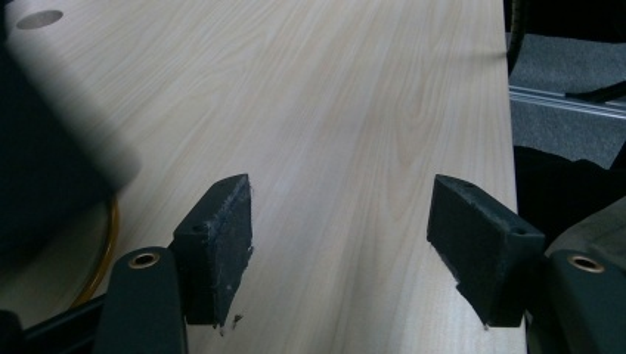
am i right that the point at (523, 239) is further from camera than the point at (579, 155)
no
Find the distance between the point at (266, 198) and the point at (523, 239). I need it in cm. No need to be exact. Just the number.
16
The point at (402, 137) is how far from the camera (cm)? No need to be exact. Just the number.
23
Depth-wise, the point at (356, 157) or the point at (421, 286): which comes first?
point at (421, 286)
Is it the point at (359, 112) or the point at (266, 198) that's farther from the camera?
point at (359, 112)
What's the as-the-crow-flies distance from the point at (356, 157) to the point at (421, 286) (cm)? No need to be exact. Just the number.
9
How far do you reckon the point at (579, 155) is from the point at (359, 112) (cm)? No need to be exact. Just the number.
119
